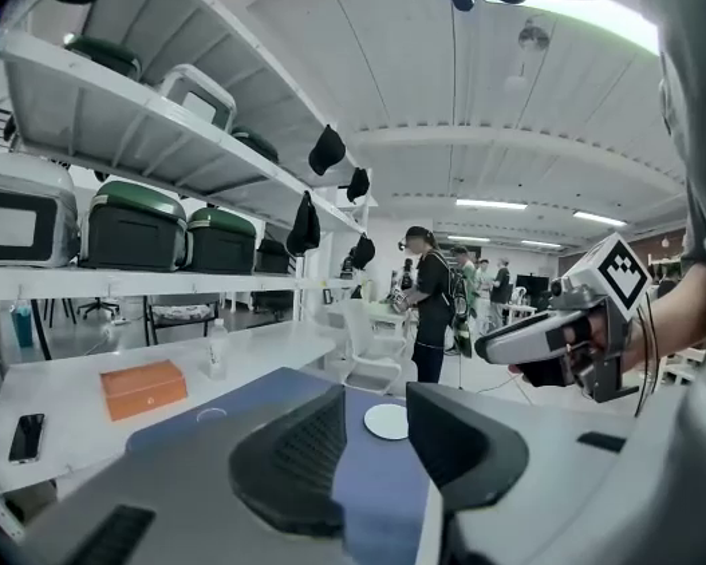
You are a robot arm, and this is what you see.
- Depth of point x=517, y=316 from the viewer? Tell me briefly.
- Around 3.30 metres.
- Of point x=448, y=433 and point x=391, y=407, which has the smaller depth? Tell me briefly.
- Point x=448, y=433, I think.
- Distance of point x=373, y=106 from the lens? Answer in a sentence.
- Its depth is about 1.77 metres.
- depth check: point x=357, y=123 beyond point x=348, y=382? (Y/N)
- Y.
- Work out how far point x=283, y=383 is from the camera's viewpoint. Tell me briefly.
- Maybe 0.68 metres.
